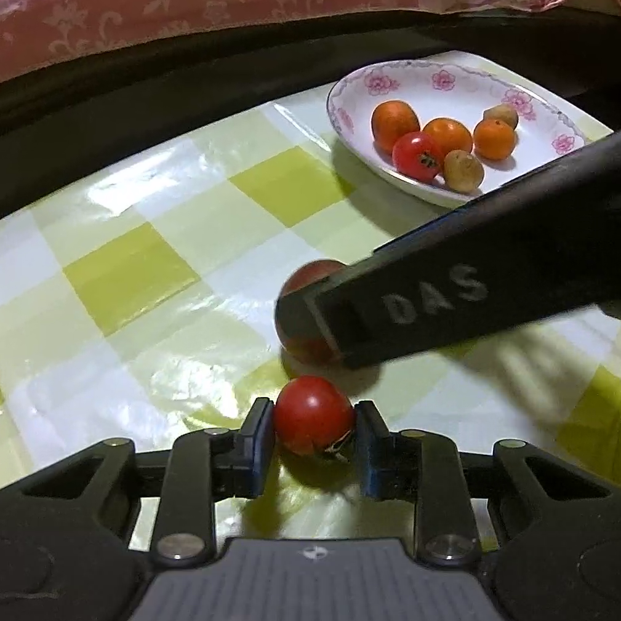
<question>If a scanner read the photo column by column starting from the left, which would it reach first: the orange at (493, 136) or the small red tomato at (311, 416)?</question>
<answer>the small red tomato</answer>
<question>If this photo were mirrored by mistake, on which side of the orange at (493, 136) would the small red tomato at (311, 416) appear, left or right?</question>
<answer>right</answer>
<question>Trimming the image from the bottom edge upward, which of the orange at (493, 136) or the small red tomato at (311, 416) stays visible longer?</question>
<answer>the orange</answer>
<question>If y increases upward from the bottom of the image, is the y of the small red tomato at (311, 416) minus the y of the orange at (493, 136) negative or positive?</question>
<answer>negative</answer>
